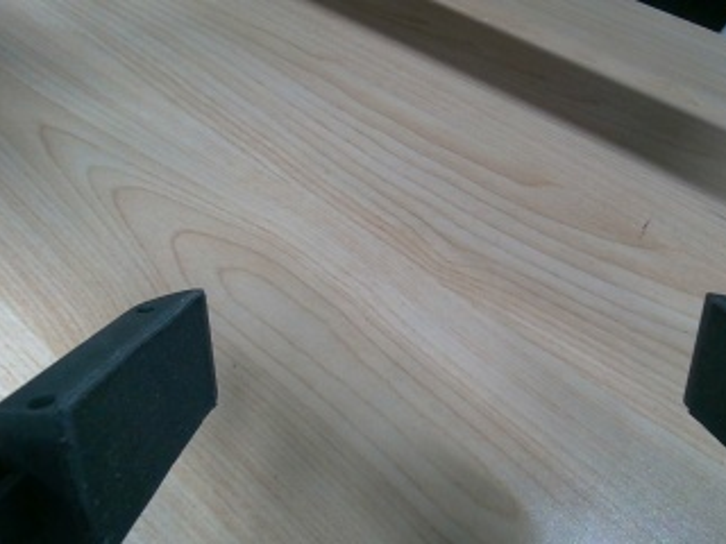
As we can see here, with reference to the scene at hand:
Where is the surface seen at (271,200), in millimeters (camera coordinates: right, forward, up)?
(-35, 192, 27)

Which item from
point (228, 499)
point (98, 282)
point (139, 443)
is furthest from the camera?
point (98, 282)

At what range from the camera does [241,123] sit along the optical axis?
0.22m

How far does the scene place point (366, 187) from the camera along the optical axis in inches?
7.98

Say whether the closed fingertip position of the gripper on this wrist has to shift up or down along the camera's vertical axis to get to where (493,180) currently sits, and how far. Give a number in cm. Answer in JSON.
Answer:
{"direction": "up", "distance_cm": 4.7}

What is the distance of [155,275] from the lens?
0.16 m

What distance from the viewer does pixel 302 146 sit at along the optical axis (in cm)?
21.6

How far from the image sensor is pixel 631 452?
0.14m

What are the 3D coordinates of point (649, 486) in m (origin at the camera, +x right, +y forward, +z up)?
(0.080, 0.130, -0.060)

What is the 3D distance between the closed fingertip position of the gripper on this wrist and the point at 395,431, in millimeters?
44

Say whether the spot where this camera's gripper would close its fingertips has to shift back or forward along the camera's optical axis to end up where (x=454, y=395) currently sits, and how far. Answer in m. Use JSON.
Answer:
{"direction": "forward", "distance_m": 0.031}

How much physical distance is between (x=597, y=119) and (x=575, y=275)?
0.406 ft

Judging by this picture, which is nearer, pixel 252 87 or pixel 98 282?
pixel 98 282

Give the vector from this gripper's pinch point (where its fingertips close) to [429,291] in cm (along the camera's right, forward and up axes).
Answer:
(0.5, 5.8, 0.0)

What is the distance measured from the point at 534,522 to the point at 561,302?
7.9cm

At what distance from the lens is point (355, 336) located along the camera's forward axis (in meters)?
0.15

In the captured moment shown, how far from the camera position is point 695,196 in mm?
225

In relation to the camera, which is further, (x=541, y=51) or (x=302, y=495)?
(x=541, y=51)

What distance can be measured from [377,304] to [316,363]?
2.9 centimetres

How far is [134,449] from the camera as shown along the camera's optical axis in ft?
0.23

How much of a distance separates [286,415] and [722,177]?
246 millimetres

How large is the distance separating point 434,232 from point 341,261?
0.132 feet

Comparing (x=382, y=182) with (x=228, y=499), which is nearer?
(x=228, y=499)

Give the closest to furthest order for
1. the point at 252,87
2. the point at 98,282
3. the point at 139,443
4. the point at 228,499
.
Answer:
the point at 139,443 → the point at 228,499 → the point at 98,282 → the point at 252,87

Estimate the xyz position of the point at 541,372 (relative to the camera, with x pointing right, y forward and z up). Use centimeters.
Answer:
(5.6, 15.1, -3.2)

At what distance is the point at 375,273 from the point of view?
17.2 centimetres
